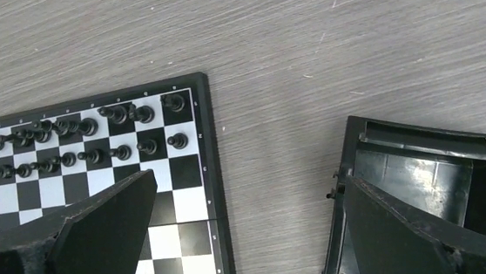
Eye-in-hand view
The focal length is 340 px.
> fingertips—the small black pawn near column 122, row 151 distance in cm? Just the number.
22.9
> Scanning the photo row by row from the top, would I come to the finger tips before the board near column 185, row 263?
yes
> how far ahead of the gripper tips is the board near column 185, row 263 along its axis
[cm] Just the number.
3.7
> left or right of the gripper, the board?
left
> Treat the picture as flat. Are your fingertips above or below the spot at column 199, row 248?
above
